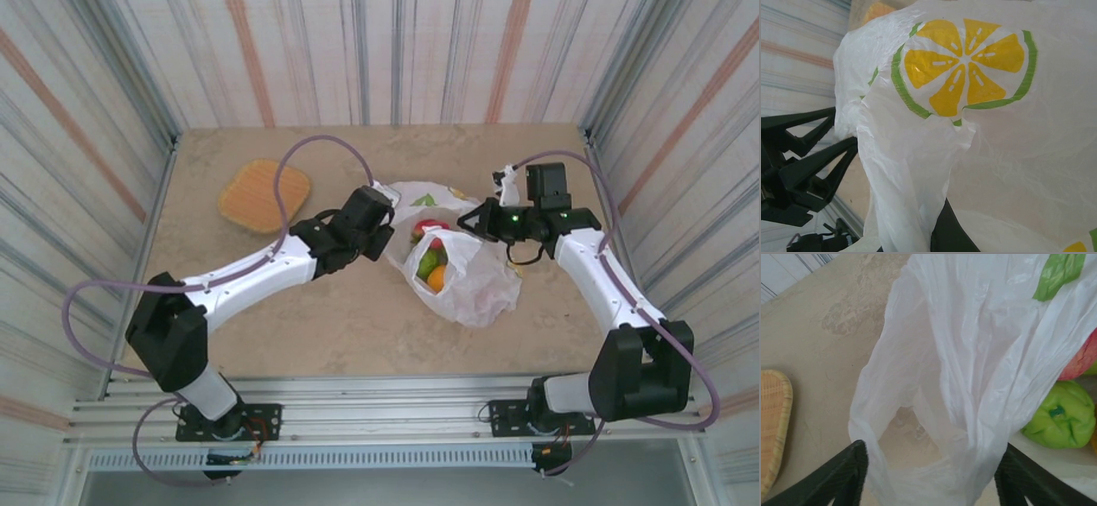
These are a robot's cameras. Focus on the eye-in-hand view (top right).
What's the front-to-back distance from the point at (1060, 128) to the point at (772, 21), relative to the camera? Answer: About 16.1 inches.
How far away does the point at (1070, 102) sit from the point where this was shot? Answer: About 8.8 inches.
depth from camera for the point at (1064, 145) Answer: About 8.8 inches.
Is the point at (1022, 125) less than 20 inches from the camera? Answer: Yes.
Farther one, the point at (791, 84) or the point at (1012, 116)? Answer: The point at (791, 84).
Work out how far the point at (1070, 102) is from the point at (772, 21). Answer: About 32.0 inches.
